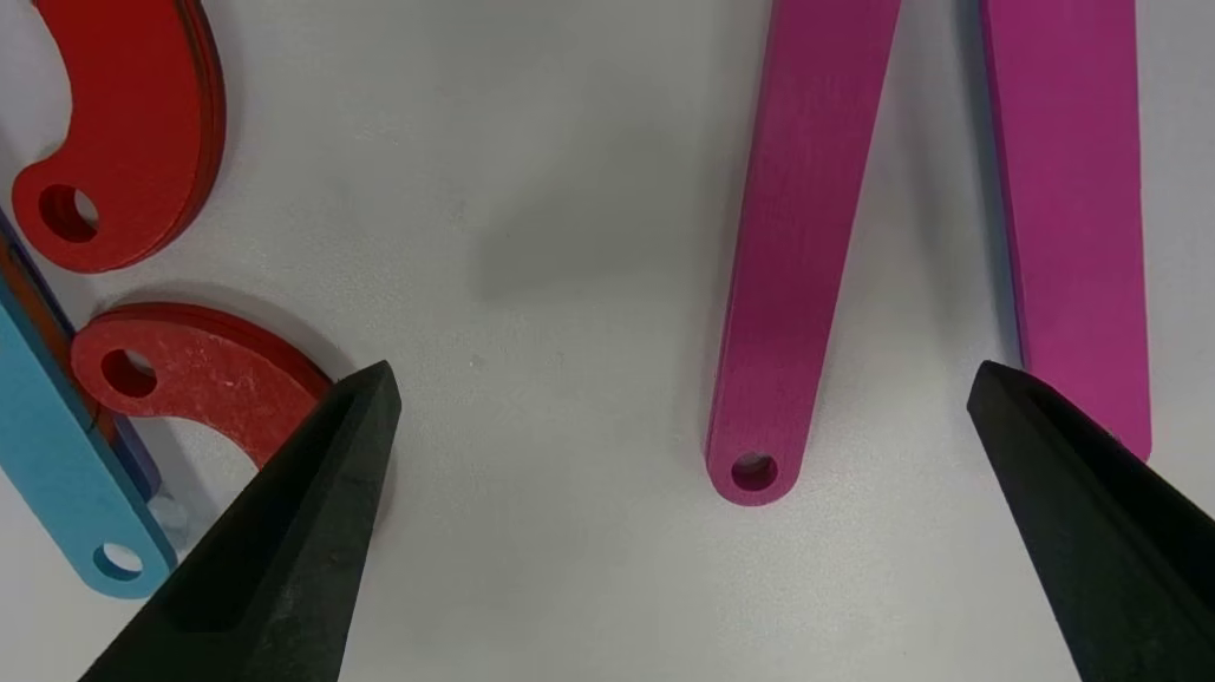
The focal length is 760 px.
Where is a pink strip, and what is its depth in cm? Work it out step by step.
Pixel: (768, 284)
Endpoints: (738, 236), (845, 257)
Apparent size = √((845 - 738)² + (257 - 236)²) = 109 px
True size ≈ 1.8 cm
Depth = focal length × true size / apparent size = 760 × 1.8 / 109 = 12.6 cm
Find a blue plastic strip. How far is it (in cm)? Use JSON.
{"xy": [12, 391], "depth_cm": 13.7}
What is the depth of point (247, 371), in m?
0.139
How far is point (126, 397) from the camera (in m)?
0.141
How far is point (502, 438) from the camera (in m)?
0.154
